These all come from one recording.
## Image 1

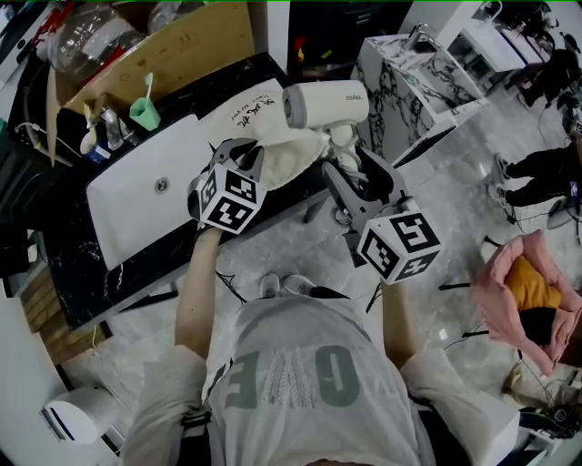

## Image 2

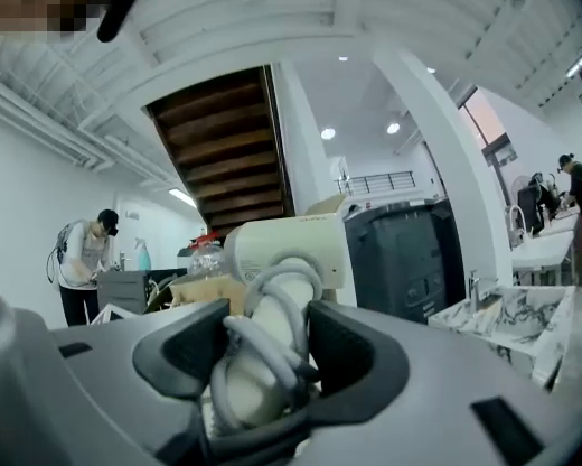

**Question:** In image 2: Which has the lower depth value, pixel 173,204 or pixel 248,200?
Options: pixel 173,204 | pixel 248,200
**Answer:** pixel 248,200

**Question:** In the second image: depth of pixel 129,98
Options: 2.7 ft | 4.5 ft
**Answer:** 2.7 ft

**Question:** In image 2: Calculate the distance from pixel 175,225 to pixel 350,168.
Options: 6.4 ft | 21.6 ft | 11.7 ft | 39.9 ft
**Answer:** 21.6 ft

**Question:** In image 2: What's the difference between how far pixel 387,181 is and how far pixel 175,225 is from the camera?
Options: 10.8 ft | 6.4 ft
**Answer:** 10.8 ft

